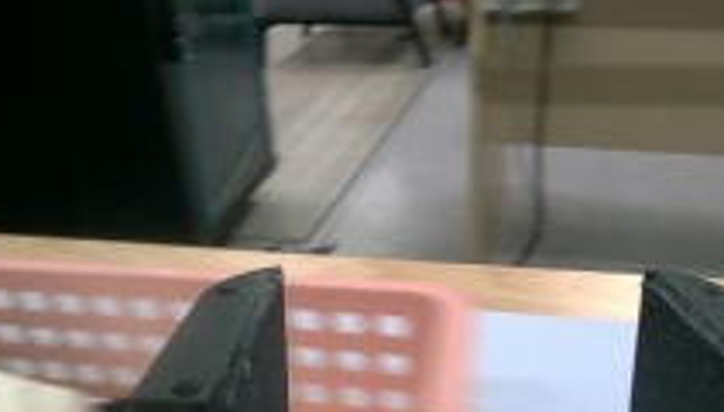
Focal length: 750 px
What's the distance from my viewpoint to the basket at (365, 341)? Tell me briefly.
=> The z-distance from the camera to the basket at (365, 341) is 9.8 inches.
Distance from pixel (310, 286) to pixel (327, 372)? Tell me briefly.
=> A string stretched from pixel (327, 372) to pixel (310, 286) would measure 1.3 inches.
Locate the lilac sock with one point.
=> There isn't a lilac sock in this view.
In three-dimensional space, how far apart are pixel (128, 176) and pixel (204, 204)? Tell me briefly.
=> The Euclidean distance from pixel (128, 176) to pixel (204, 204) measures 8.2 inches.
